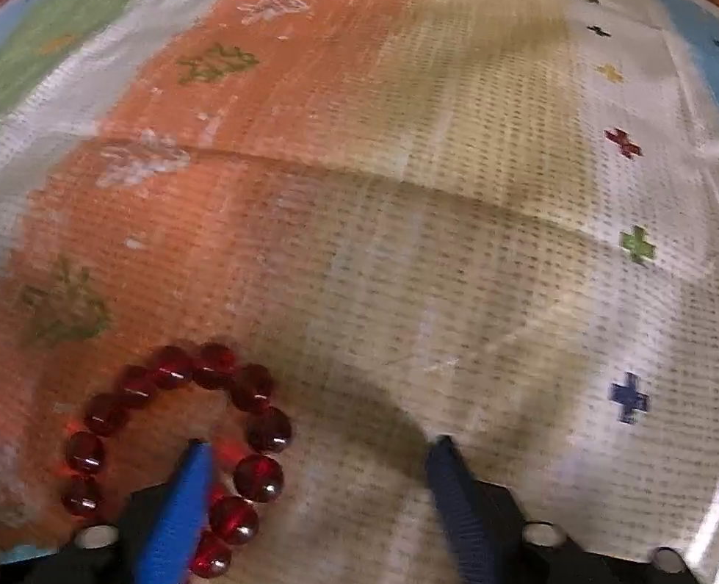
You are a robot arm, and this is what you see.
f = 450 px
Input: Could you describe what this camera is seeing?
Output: The camera looks down over a woven, fabric-like covering with orange, beige and white bands, decorated with leaf-like shapes and small colored crosses. A loop of shiny dark red beads lies at the lower left. Two dark and blue gripper fingers reach in from the bottom edge, one of them overlapping the view of the beads.
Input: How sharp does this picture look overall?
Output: It looks somewhat soft and grainy, with the gripper fingers at the bottom blurred.
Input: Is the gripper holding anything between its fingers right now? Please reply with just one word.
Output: Unclear
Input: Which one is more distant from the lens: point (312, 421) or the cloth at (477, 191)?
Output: The more distant is the cloth at (477, 191).
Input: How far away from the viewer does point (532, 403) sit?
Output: The camera is 11.8 centimeters from point (532, 403).
